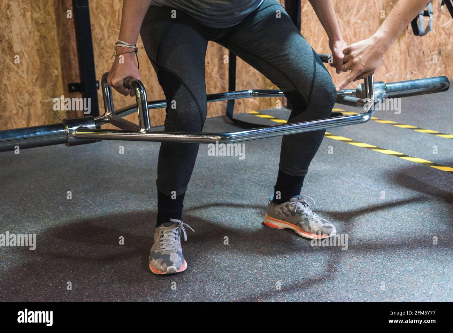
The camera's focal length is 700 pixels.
Depth of the white shoelace at pixel column 172, row 235 from the viewer?
=> Roughly 6.1 ft
Let me know how far beyond the white string bracelet at pixel column 127, row 46 point column 139, row 237 sits along the viewing direction.
=> Roughly 1.2 ft
Estimate depth: the orange sole at pixel column 290, row 226.
=> Roughly 6.7 ft
The camouflage pattern sneaker at pixel column 298, row 218 is how far from the camera?
=> Roughly 6.6 ft
I want to know how far the black knee-length sock at pixel column 169, row 207 is from the camera.
=> Roughly 6.1 ft
Distance between the camouflage pattern sneaker at pixel column 298, row 218 and point column 139, row 237 please
=> Roughly 1.5 ft
What's the length of the vector from the white shoelace at pixel column 172, row 235 to the white string bracelet at pixel column 127, row 46?
=> Roughly 1.7 ft
